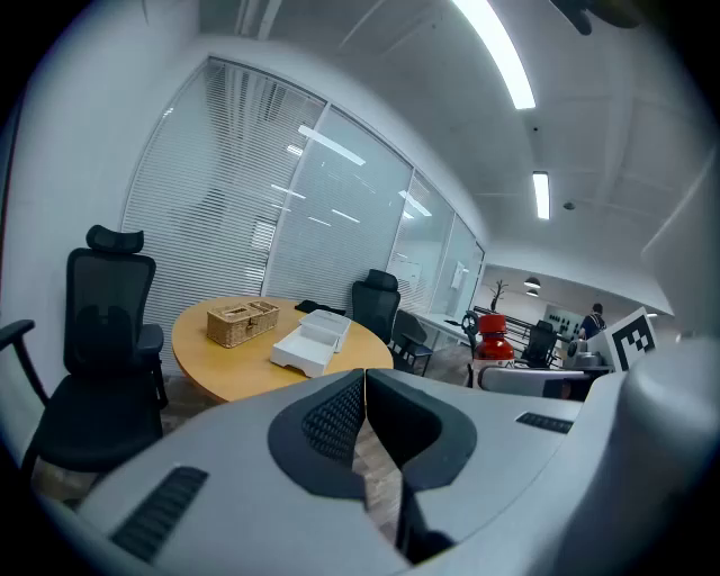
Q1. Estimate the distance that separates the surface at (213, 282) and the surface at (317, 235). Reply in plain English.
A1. Around 0.77 metres, point to point.

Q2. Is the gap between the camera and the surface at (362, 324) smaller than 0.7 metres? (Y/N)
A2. N.

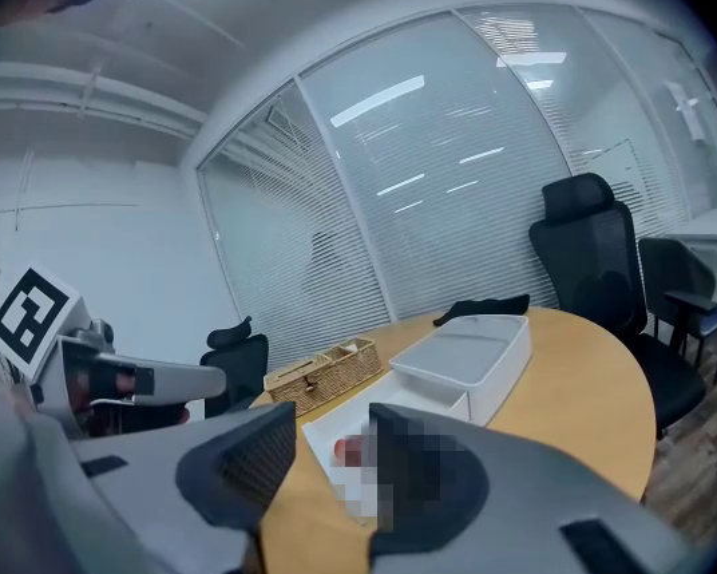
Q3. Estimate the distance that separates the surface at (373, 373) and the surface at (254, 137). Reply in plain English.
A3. Around 1.50 metres, point to point.

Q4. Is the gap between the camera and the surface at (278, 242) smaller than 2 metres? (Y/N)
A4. Y.

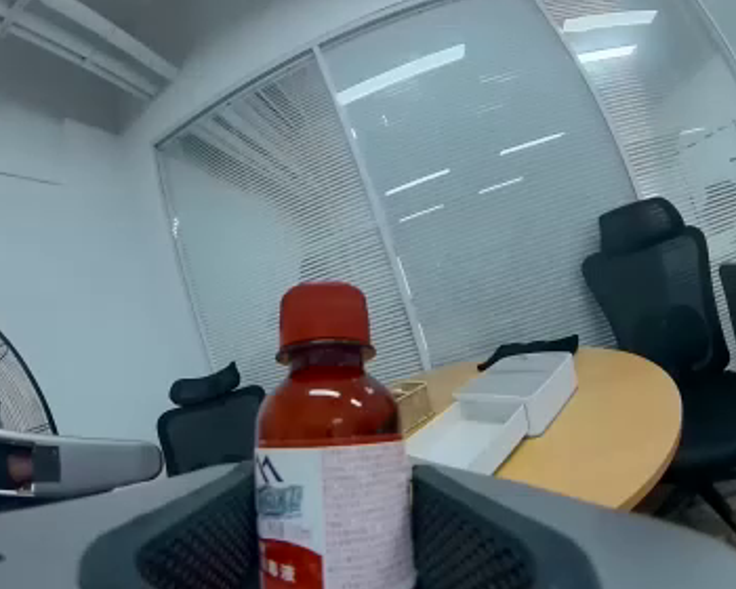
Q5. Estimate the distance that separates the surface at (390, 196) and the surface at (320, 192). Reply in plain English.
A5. Around 0.30 metres, point to point.

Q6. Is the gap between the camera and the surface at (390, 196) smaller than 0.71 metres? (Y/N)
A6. N.

